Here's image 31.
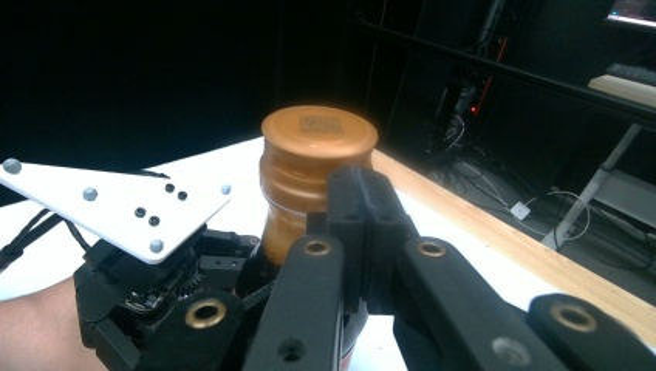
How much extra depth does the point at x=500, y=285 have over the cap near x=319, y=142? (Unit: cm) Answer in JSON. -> {"answer_cm": 25.6}
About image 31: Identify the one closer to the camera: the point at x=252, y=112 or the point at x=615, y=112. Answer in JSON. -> {"answer": "point at x=615, y=112"}
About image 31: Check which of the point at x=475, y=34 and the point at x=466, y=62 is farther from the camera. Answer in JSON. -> {"answer": "point at x=475, y=34"}
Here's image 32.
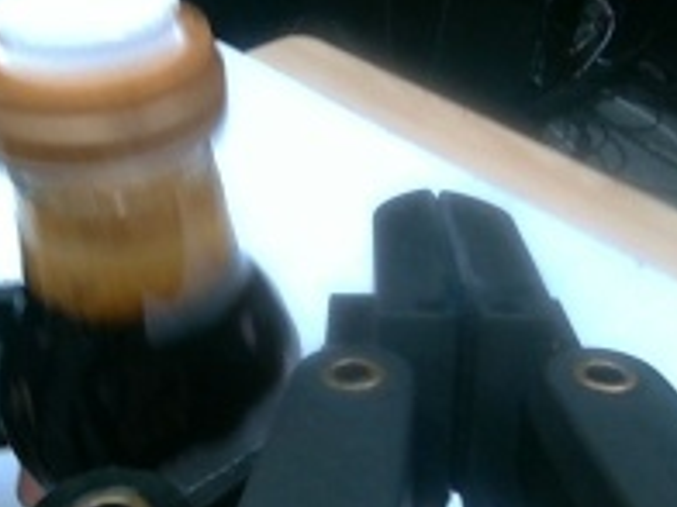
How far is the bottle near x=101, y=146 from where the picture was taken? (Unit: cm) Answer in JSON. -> {"answer_cm": 11.1}
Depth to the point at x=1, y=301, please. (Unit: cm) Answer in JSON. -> {"answer_cm": 22.1}
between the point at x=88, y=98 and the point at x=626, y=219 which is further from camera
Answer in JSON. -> {"answer": "point at x=626, y=219"}
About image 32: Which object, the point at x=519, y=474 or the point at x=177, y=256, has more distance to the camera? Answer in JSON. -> {"answer": "point at x=177, y=256"}
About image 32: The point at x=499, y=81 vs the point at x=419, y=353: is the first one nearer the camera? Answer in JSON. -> {"answer": false}
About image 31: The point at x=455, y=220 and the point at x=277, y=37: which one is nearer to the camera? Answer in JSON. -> {"answer": "point at x=455, y=220"}
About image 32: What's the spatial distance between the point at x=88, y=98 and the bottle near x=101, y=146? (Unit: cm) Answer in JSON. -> {"answer_cm": 0.7}
